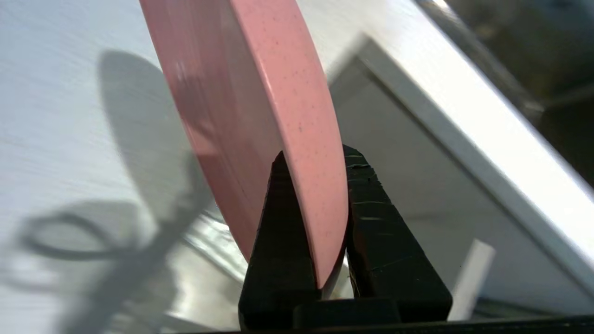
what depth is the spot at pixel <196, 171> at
29.9 cm
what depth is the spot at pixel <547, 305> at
56.9 cm
